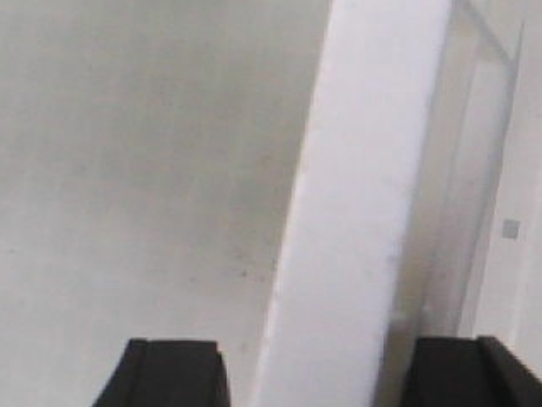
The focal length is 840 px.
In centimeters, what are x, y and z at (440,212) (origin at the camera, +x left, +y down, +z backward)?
(-2.4, 0.1, -12.0)

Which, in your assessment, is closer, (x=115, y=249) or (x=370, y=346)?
(x=370, y=346)

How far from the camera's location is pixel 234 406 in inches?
13.98

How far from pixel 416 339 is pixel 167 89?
28.6 centimetres

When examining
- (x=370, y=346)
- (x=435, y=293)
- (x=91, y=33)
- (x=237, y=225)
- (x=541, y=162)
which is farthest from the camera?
(x=91, y=33)

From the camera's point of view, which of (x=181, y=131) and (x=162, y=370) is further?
(x=181, y=131)

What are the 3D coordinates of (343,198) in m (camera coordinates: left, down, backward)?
(-0.009, -0.001, -0.098)

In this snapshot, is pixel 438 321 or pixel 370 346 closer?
pixel 370 346

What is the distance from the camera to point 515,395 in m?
0.097

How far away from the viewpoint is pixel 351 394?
3.71 inches

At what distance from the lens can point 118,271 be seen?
14.93 inches

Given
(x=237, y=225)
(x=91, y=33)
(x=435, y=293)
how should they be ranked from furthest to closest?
(x=91, y=33) → (x=237, y=225) → (x=435, y=293)

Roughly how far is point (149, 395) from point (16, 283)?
32.1cm

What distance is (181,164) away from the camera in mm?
372

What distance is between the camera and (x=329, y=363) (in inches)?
3.74

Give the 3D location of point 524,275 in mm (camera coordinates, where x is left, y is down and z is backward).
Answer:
(-93, 26, -305)

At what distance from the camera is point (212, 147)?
0.367 metres

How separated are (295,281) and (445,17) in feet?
0.119

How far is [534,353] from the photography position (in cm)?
30.6

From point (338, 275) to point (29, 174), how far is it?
0.330 m

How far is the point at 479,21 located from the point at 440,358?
0.186ft

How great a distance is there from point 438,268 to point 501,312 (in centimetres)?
17.7

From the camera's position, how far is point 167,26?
38.2 cm
